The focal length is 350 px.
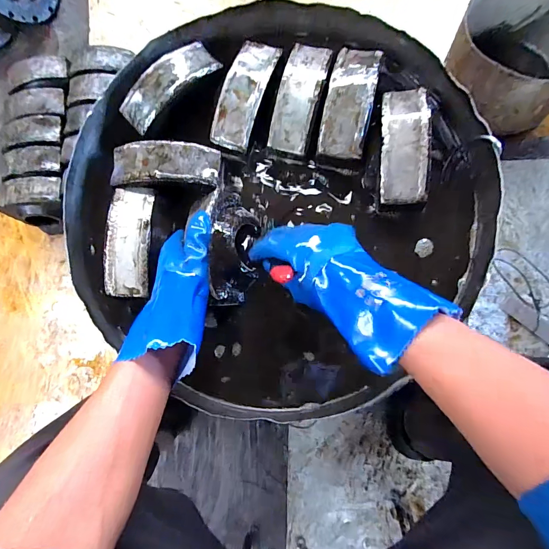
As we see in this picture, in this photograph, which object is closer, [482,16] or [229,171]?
[229,171]

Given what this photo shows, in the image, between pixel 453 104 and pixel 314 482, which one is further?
pixel 314 482

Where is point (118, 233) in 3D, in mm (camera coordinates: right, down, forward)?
(-212, -56, 465)

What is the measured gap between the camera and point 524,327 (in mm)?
815

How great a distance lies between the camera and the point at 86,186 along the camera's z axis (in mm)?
522

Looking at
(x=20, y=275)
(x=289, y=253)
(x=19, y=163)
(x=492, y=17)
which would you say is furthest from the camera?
(x=20, y=275)

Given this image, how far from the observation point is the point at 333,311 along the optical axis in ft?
1.169

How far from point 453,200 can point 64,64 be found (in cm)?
88.5

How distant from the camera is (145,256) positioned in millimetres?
463

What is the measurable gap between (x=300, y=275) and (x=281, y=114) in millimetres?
251

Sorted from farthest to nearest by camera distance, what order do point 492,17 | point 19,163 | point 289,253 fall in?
point 492,17 → point 19,163 → point 289,253

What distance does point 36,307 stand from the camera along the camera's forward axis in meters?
0.895

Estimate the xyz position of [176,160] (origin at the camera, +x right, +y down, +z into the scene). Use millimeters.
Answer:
(-137, -159, 486)

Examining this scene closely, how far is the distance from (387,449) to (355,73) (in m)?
0.719

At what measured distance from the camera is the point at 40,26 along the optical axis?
99.8 centimetres

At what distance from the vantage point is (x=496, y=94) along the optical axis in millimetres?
753

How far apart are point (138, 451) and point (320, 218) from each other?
1.219ft

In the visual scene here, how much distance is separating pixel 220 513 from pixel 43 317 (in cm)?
66.1

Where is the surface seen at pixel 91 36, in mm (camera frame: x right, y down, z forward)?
(-527, -683, 996)

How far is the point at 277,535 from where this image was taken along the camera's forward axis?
72.7cm

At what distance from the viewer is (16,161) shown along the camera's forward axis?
752 millimetres

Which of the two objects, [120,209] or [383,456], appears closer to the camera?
[120,209]

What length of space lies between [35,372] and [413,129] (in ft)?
3.259
